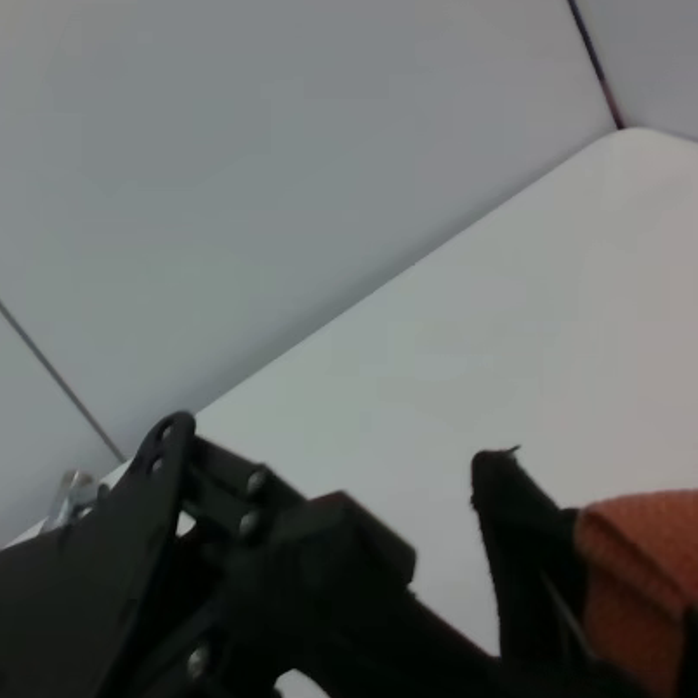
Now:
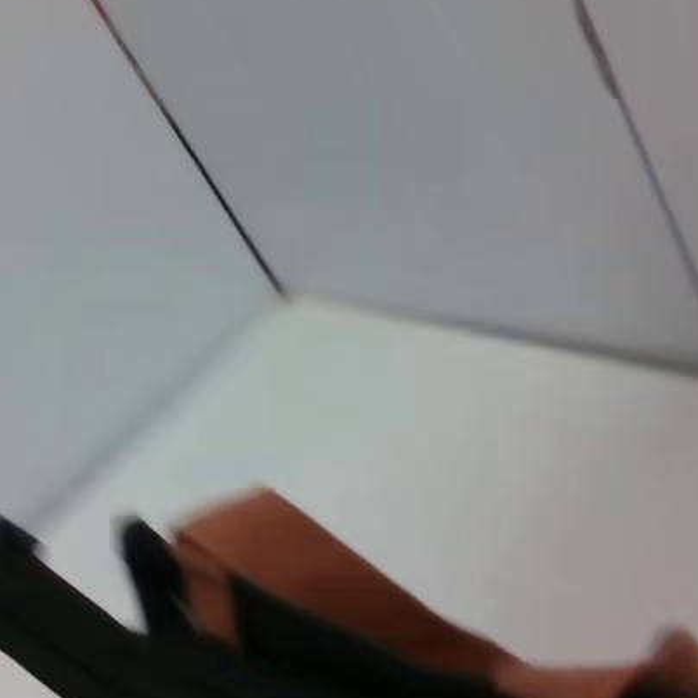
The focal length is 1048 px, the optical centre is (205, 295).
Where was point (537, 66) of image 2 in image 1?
out of view
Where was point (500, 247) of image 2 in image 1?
out of view
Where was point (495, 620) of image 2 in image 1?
out of view
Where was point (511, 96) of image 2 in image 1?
out of view
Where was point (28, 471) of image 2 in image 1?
[286, 298]
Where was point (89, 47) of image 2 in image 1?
out of view
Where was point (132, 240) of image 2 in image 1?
[450, 39]
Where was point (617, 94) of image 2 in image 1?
out of view
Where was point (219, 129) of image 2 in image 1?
out of view
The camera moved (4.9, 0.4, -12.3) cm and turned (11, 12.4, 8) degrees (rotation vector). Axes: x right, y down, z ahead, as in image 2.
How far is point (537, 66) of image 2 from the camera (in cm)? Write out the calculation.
Match in image 1: out of view, so can't triangulate
Estimated depth ≈ 49.0 cm
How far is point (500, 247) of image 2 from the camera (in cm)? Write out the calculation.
Match in image 1: out of view, so can't triangulate
Estimated depth ≈ 61.9 cm
